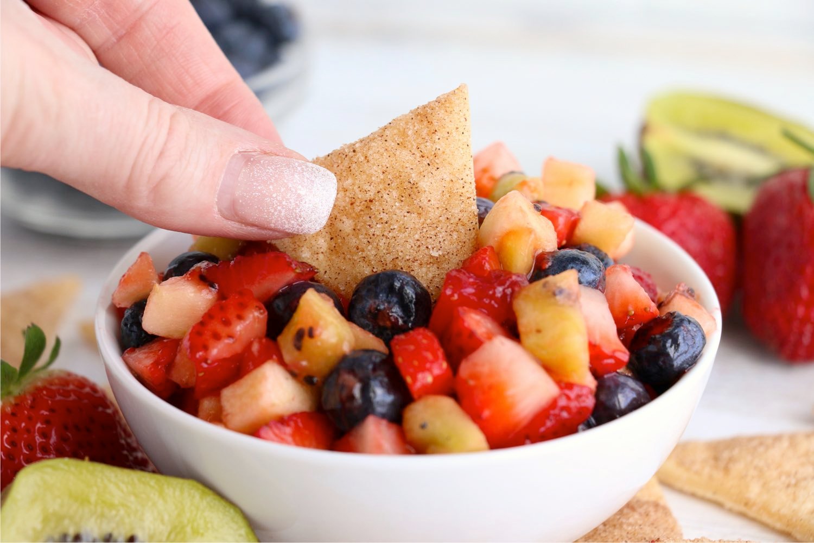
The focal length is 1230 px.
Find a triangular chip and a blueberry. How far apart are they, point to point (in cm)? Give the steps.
Triangular chip: pixel (400, 201), depth ~ 21.5 cm
Blueberry: pixel (364, 390), depth ~ 18.0 cm
Difference in the image plane ~ 3.0 cm
Depth difference = 21.5 - 18.0 = 3.5 cm
Distance = sqrt(difference in the image plane**2 + depth difference**2) = sqrt(3.0**2 + 3.5**2) = 4.6 cm
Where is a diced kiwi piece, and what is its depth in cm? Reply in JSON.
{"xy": [441, 427], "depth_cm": 17.8}
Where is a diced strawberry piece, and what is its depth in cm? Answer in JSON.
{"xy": [259, 274], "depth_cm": 20.2}
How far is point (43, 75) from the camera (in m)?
0.18
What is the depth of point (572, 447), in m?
0.18
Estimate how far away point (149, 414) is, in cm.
19.1
